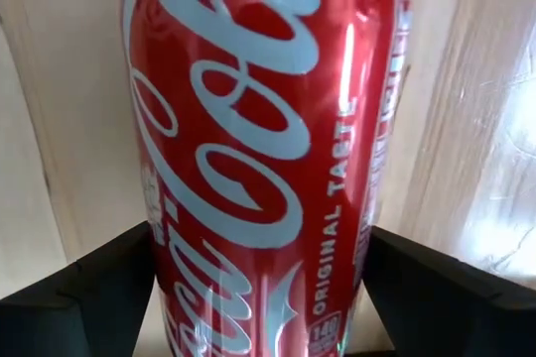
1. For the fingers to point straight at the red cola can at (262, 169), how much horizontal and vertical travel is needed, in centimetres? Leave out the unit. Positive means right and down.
-0.5, -3.5
